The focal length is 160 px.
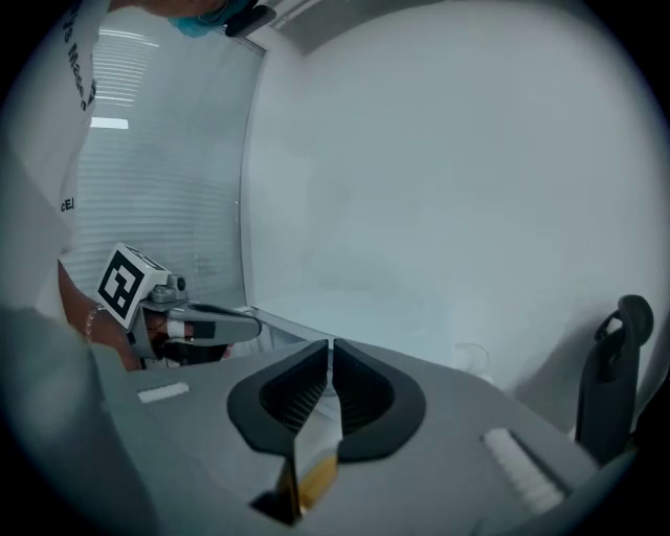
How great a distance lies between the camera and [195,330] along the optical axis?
12.5cm

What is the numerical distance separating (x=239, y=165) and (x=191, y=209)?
0.27 meters

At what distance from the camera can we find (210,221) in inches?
18.80

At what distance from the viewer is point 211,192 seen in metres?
0.47

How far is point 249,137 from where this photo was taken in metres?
0.54

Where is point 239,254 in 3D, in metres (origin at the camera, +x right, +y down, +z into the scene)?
(-0.383, -0.043, 0.576)

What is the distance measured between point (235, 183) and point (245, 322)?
0.62 metres

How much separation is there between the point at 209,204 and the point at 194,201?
58 mm

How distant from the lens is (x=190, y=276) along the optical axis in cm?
42.9

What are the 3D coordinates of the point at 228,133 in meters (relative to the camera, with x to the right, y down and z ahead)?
(-0.438, -0.546, 0.465)

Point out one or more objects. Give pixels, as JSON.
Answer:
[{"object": "container", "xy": [316, 478]}]

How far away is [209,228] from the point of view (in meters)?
0.48

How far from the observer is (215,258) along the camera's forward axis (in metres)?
0.50

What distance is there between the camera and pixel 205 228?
0.47 metres
